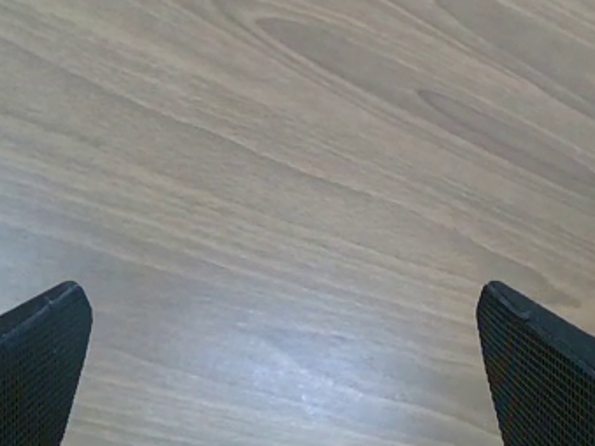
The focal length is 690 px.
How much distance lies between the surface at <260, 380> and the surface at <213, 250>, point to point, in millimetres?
About 59 mm.
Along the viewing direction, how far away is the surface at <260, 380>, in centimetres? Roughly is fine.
That's 30 cm.
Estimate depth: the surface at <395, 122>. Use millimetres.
About 356 mm.
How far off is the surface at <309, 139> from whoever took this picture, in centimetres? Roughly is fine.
It's about 33 cm away.
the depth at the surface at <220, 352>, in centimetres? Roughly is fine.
29 cm from the camera.
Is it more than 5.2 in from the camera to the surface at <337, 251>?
Yes
